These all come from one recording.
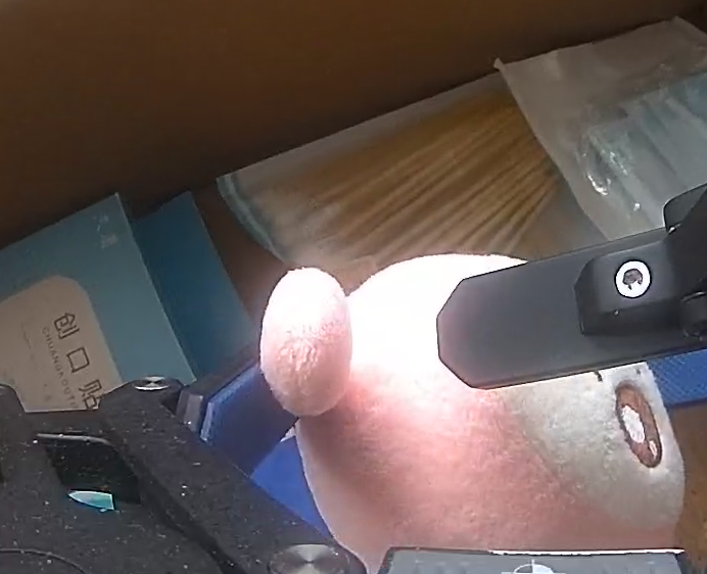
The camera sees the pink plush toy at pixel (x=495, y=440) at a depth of 13.4 cm.
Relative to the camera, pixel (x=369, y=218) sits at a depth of 23.4 cm.
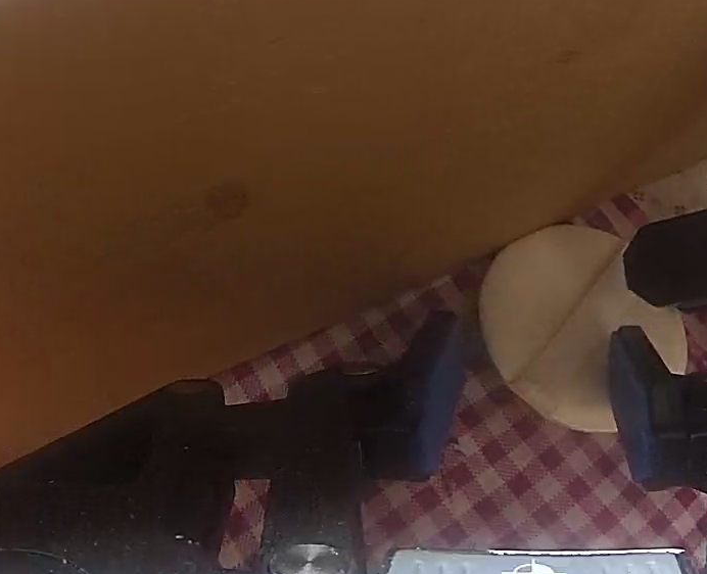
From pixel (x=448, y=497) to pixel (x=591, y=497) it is 3.0 cm.
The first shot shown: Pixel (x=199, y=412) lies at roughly 10.3 cm from the camera.
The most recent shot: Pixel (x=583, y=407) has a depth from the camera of 15.6 cm.
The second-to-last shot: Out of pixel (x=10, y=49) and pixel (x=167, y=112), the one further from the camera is pixel (x=167, y=112).
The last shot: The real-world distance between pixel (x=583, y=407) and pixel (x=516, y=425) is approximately 1.5 cm.
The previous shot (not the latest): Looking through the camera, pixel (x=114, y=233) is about 22.6 cm away.
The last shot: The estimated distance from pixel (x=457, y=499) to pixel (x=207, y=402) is 6.9 cm.
